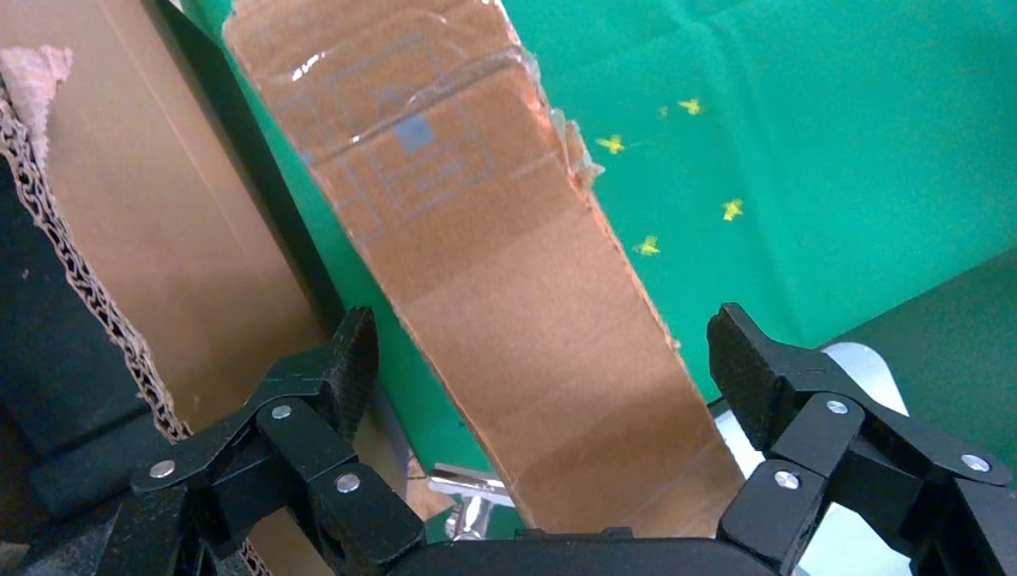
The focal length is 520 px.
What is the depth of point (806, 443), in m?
0.10
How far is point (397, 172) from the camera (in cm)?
11.2
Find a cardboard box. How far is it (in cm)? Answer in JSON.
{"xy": [397, 83], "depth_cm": 10.9}
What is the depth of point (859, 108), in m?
0.37
